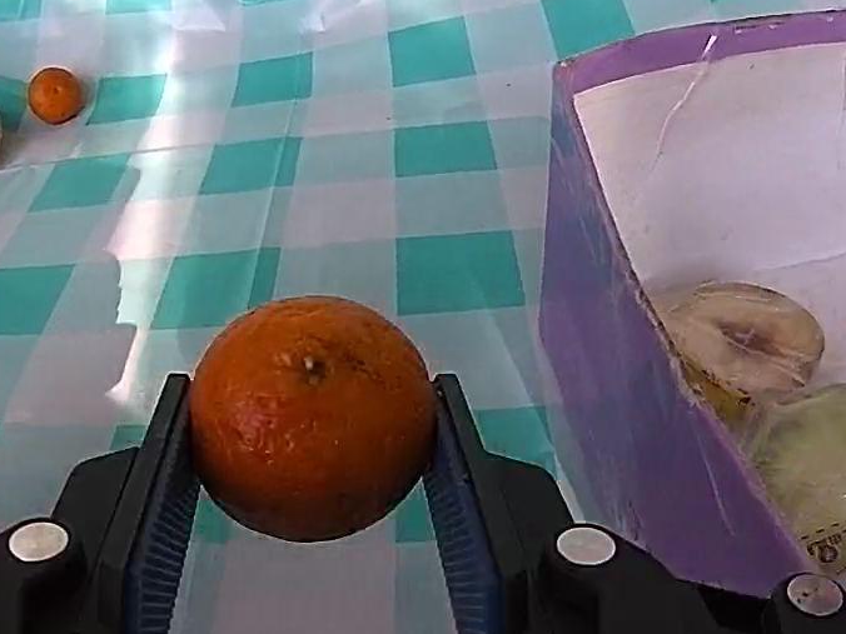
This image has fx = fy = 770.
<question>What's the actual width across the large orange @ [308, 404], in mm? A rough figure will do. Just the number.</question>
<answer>35</answer>
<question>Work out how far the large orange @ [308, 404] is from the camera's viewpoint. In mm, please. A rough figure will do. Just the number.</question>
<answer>101</answer>
